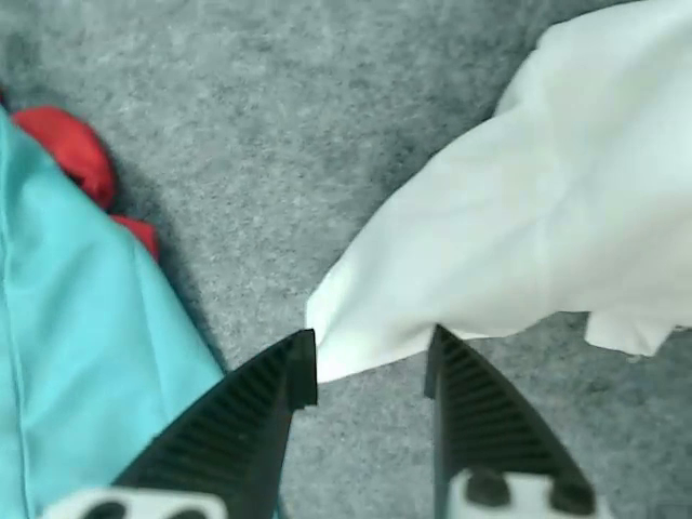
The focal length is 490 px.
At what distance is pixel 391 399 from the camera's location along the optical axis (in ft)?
0.620

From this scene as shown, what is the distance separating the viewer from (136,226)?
6.65 inches

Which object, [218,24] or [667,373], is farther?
[667,373]

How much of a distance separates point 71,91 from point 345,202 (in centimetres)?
10.1

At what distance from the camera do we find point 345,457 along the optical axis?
196mm

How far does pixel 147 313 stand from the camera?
17.0cm

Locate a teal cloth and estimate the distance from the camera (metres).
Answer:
[77,324], 0.163 metres

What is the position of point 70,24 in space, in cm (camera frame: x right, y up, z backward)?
(-9.1, 7.9, -16.3)

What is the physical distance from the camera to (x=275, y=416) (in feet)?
0.334

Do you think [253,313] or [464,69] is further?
[253,313]

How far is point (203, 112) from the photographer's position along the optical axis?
6.58 inches

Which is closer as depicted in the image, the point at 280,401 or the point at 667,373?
the point at 280,401

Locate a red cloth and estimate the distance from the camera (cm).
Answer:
[70,152], 16.2 cm

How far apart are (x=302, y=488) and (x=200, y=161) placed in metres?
0.135

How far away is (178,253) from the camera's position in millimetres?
180

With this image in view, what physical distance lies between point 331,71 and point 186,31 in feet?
0.162

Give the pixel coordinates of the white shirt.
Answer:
(541,216)

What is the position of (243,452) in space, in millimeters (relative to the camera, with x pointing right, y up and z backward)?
(-18, -35, -89)

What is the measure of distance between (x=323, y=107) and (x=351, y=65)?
0.016 metres

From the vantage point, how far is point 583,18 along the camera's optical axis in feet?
0.483
